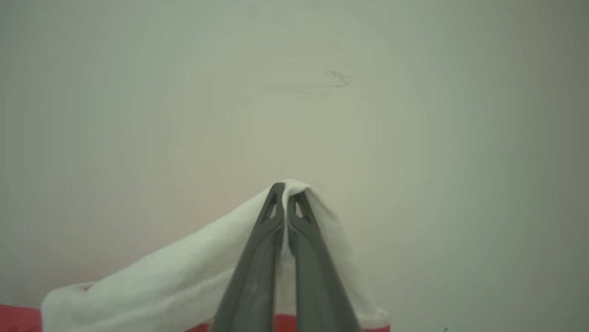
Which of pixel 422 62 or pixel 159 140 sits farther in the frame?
pixel 159 140

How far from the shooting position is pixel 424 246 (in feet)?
0.845

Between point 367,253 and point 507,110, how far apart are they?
9.62 inches

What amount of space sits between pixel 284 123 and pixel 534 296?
14.34 inches

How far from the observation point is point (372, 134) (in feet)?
0.944

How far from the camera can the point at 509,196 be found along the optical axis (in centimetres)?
27.7

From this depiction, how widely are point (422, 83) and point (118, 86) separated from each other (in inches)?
15.37

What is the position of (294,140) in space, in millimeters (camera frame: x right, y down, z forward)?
(-1, -56, 297)

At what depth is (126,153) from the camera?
0.307m

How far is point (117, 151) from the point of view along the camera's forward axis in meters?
0.308

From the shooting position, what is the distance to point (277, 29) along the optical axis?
27.0 centimetres

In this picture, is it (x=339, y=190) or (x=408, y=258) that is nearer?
(x=408, y=258)

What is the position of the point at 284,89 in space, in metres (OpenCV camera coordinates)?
(-0.013, -0.117, 0.282)

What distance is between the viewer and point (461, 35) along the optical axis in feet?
0.841

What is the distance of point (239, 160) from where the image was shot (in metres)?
0.305

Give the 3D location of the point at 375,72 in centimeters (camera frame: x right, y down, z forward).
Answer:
(9.8, -13.4, 27.2)

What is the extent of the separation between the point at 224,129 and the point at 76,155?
226mm

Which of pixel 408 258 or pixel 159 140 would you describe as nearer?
pixel 408 258

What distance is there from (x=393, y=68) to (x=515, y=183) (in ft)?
0.695

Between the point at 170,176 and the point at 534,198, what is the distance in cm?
47.6

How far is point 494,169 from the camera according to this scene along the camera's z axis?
278mm
